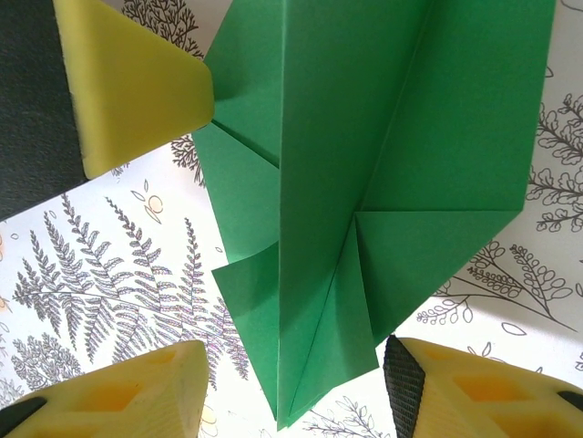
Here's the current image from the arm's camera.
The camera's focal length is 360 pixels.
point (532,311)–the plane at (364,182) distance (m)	0.061
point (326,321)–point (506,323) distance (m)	0.053
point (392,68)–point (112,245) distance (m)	0.141
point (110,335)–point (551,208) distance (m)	0.193
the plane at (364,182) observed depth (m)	0.099
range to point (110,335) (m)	0.180
